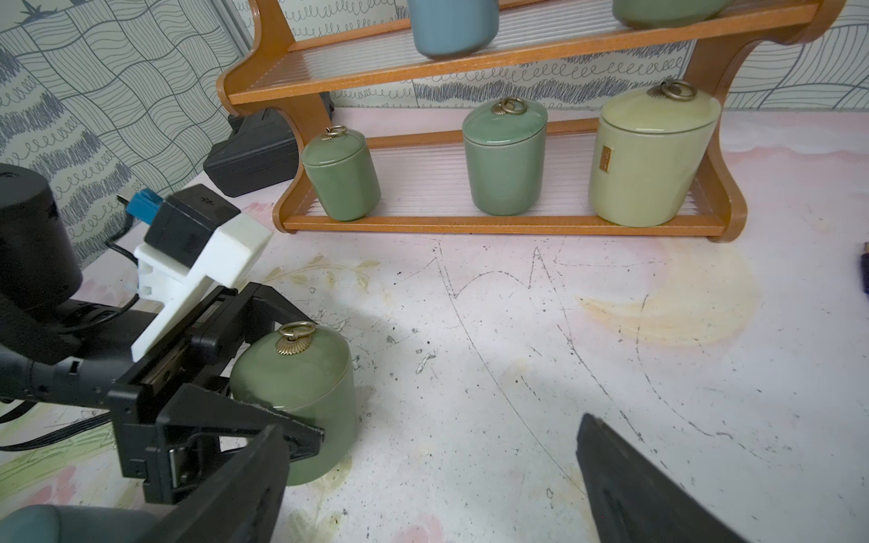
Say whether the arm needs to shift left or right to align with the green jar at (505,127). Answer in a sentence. In this image, the green jar at (505,127) sits on the gripper's right.
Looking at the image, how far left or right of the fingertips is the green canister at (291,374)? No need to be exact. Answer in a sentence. The horizontal offset in the image from the tool tip to the green canister at (291,374) is 9 cm left.
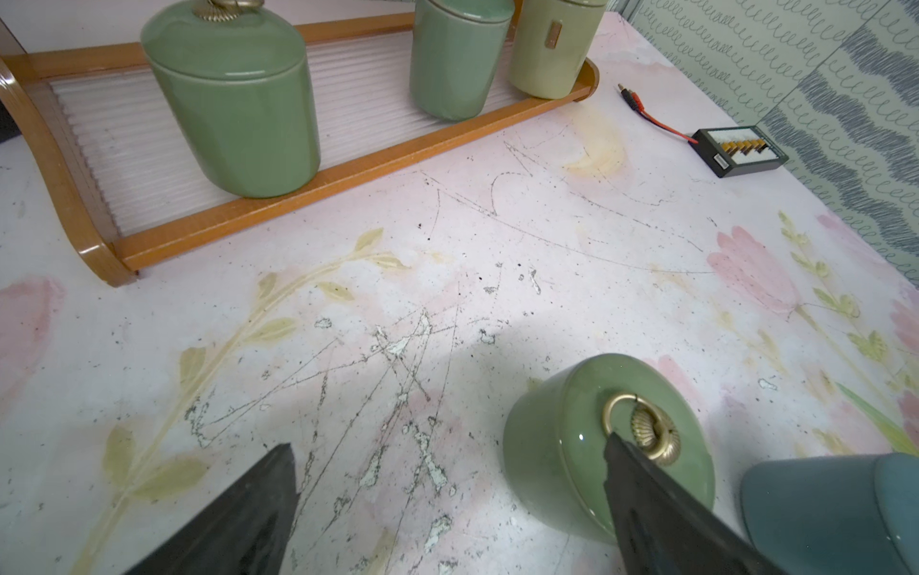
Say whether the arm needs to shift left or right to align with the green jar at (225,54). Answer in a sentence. In this image, the green jar at (225,54) sits on the gripper's left.
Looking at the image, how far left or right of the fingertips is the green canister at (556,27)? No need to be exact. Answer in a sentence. The horizontal offset in the image from the tool tip to the green canister at (556,27) is 10 cm right.
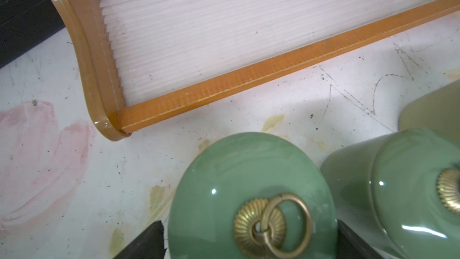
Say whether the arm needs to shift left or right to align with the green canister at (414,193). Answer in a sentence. In this image, the green canister at (414,193) sits on the gripper's right.
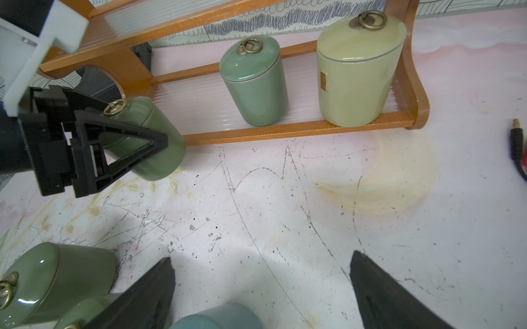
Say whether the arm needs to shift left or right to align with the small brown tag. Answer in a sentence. In this image, the small brown tag sits on the gripper's right.
